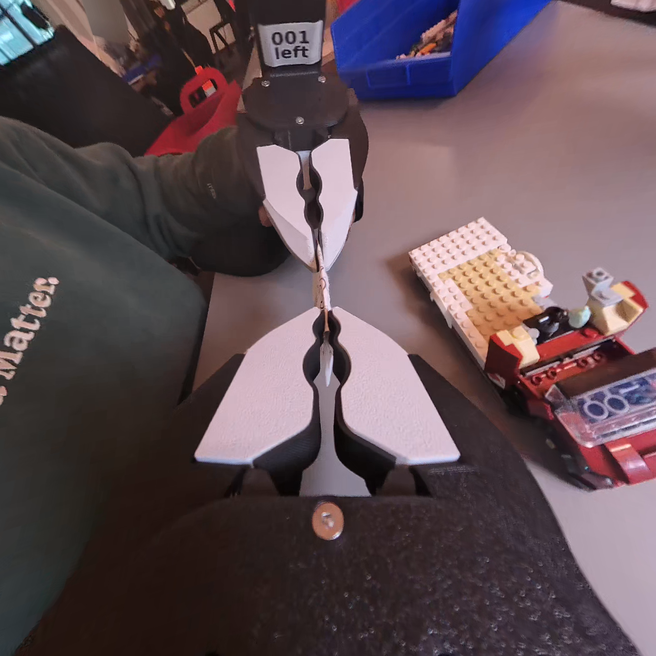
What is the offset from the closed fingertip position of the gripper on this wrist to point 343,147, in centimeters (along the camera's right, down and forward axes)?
(1.1, -11.5, 4.3)

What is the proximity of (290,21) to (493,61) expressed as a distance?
1.265 ft

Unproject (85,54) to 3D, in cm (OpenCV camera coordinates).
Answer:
(-72.1, -81.4, 81.8)

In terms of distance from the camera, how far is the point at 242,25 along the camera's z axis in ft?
7.66

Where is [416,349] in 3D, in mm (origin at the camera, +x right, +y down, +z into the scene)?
(68, 16, 212)

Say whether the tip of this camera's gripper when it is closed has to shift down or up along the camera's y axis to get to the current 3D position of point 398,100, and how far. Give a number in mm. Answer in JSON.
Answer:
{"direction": "up", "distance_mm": 345}

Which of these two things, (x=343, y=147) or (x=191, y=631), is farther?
(x=343, y=147)

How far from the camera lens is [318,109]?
0.19 meters

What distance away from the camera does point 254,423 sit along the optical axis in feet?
0.23

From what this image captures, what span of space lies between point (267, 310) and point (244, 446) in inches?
9.42

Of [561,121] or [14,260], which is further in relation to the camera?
[561,121]

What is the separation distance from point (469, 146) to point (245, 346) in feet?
1.09

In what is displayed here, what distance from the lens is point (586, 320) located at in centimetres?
13.6

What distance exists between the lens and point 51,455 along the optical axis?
0.572 ft

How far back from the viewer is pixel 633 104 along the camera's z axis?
0.26m

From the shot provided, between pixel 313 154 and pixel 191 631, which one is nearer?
pixel 191 631

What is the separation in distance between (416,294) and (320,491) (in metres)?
0.17

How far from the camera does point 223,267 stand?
0.35 m

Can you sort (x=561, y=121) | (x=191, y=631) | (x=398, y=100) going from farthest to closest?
1. (x=398, y=100)
2. (x=561, y=121)
3. (x=191, y=631)

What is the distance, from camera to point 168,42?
3129mm

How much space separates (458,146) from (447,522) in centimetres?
38.6

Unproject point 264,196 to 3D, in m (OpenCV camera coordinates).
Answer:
(-0.041, -0.084, 0.176)

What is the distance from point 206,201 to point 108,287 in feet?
0.51

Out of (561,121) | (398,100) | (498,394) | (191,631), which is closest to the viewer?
(191,631)

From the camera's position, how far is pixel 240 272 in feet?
1.11

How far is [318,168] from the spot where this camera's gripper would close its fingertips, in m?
0.10

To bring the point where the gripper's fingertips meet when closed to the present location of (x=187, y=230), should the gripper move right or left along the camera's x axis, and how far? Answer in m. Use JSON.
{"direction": "left", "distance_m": 0.197}
